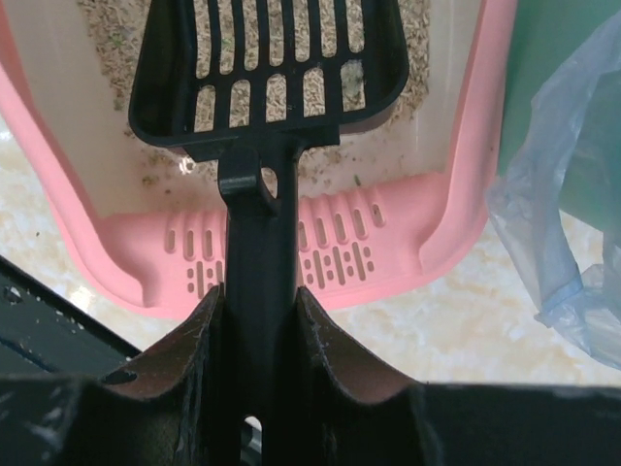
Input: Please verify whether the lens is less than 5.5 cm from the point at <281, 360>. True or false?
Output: false
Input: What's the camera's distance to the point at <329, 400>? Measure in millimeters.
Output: It's roughly 68 mm from the lens.
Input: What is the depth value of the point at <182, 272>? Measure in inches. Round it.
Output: Depth: 10 in.
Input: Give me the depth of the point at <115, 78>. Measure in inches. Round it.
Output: Its depth is about 12 in.
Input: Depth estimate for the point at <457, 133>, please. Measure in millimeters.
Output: About 229 mm from the camera.
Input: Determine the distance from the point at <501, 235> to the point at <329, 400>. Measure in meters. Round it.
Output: roughly 0.17 m
